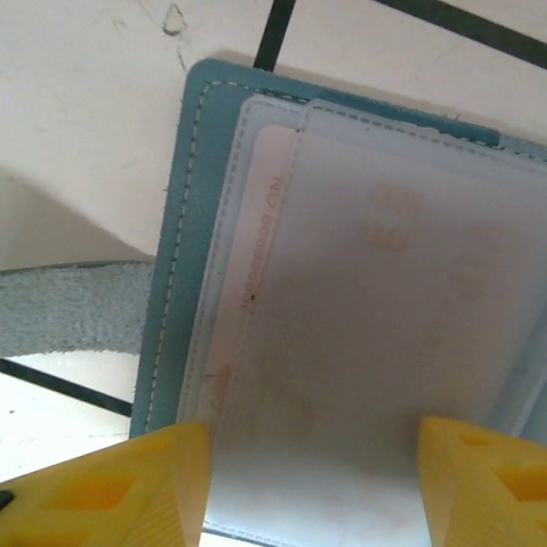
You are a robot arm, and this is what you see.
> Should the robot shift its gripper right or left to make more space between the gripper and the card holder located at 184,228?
Right
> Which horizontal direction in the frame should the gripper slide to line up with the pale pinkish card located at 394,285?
Right
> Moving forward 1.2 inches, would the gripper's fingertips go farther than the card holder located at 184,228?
Yes
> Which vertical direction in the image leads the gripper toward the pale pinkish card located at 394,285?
Up
